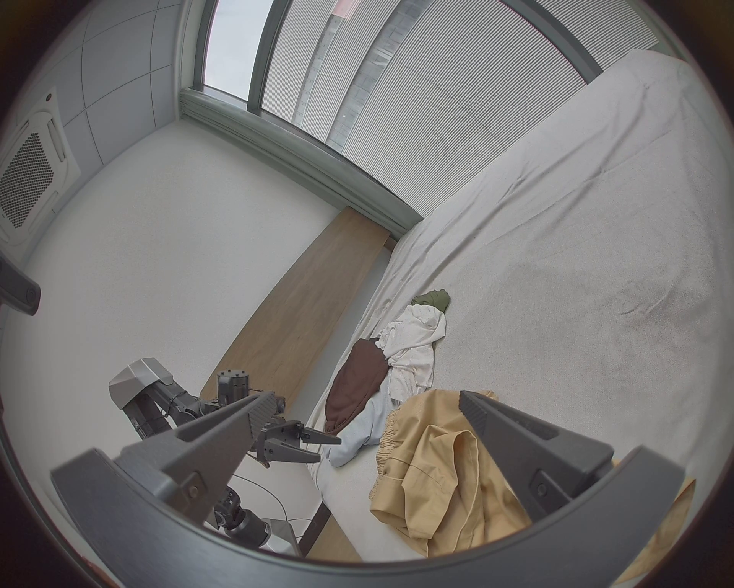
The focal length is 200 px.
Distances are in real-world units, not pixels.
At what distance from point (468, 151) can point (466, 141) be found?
5.8 cm

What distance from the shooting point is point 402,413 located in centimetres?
30.4

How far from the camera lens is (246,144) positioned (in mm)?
1176

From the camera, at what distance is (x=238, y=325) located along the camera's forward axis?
0.889 metres

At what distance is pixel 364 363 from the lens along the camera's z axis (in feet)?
1.928

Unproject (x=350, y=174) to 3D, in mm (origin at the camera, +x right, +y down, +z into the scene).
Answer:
(-102, -782, 1169)

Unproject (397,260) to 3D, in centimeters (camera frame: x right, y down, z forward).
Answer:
(18.4, -20.6, 116.2)

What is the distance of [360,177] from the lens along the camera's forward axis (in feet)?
3.879

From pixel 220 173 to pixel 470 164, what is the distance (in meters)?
1.662

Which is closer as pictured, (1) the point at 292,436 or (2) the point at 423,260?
(1) the point at 292,436

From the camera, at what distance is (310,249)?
1159 mm

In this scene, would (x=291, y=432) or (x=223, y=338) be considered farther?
(x=223, y=338)

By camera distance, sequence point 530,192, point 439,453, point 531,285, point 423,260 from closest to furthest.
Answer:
point 439,453
point 531,285
point 530,192
point 423,260

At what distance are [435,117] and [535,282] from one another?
107.4 cm

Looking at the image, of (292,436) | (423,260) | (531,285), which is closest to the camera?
(292,436)

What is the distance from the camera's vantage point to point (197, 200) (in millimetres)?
966

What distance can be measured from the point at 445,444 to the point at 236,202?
1.531m

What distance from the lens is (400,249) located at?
3.977ft

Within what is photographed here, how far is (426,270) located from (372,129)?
38.67 inches

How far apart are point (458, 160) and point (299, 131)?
112.9 cm

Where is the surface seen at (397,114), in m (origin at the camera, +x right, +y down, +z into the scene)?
(0.179, -1.029, 0.882)

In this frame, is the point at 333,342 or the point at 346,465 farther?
the point at 333,342

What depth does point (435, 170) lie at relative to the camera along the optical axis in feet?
3.436
